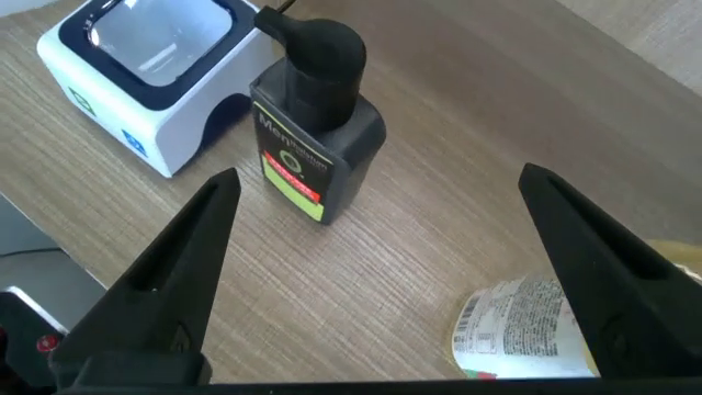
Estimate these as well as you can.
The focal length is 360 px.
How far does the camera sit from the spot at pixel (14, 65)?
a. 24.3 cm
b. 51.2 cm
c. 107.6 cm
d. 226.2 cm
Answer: a
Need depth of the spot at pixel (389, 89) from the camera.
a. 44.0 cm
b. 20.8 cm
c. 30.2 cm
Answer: c
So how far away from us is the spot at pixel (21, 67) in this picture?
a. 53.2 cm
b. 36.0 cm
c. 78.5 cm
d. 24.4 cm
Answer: d
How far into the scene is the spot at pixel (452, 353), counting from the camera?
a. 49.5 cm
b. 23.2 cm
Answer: b
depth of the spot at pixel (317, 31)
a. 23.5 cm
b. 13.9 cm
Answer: b
